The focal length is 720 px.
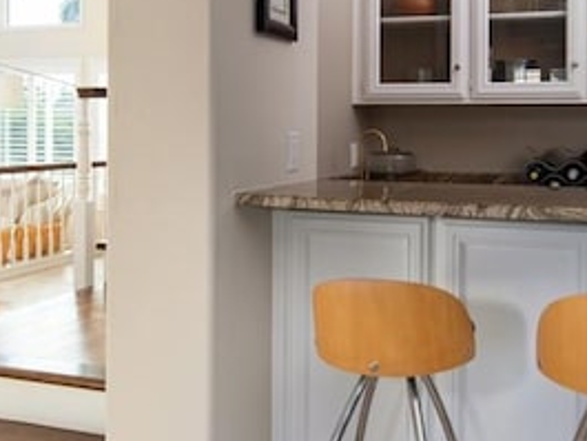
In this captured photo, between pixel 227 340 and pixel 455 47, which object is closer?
pixel 227 340

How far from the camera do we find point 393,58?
10.7ft

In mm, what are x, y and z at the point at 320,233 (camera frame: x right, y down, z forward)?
(90, 36, 2338)

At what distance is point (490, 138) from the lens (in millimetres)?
3619

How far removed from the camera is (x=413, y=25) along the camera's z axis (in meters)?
3.22

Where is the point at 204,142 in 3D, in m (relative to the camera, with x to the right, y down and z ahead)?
(-0.24, -0.22, 2.04)

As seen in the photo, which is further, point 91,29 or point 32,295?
point 91,29

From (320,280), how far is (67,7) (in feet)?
21.4

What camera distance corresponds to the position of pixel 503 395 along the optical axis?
2165 mm

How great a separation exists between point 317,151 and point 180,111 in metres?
0.89

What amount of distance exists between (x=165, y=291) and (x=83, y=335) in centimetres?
134

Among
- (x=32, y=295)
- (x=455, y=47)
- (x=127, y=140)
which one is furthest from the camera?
(x=32, y=295)

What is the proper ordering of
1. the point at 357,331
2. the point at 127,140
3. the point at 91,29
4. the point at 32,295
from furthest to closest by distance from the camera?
the point at 91,29
the point at 32,295
the point at 127,140
the point at 357,331

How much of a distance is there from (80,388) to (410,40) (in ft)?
6.52

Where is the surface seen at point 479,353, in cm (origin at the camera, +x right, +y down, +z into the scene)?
(56, 39, 217)

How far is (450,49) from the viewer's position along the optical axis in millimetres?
3155

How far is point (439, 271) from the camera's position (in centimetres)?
219

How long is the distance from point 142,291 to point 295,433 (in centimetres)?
71

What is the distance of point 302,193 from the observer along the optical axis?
2.18 m

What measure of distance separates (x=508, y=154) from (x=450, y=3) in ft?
2.87

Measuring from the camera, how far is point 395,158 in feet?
11.2

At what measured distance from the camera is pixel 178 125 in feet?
6.80

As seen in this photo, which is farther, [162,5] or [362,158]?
[362,158]
